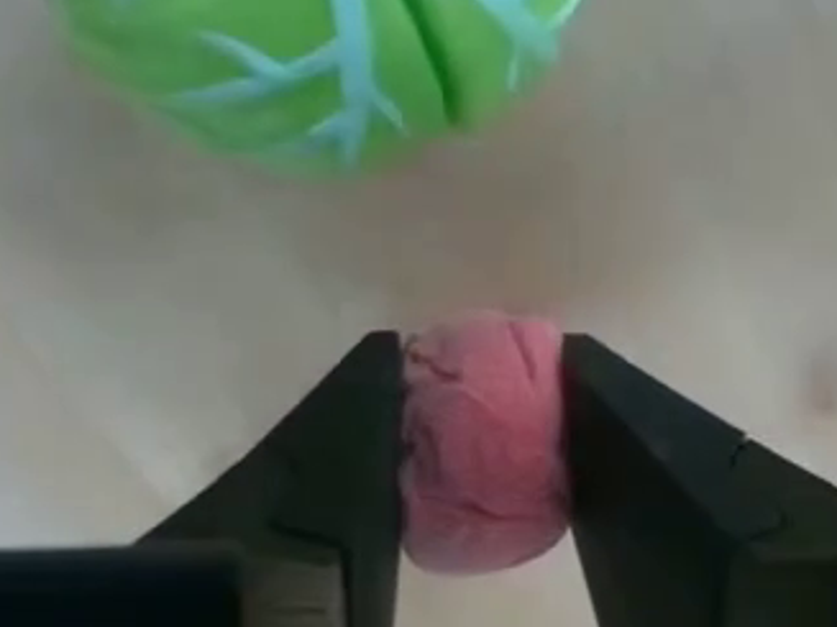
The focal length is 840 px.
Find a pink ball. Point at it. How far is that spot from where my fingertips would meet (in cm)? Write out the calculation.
Where the fingertips would meet: pixel (500, 375), depth ≈ 10.9 cm
Pink ball: pixel (482, 469), depth ≈ 9.0 cm
Forward = object depth − fingertip depth = 9.0 − 10.9 = -1.9 cm
Right of the fingertips ≈ -0.4 cm
Down from the fingertips ≈ 0.7 cm
Total distance = √(forward² + right² + down²) = √((-1.9)² + (-0.4)² + 0.7²) = 2.1 cm
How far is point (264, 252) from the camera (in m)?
0.115
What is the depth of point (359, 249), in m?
0.114
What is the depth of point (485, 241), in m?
0.112
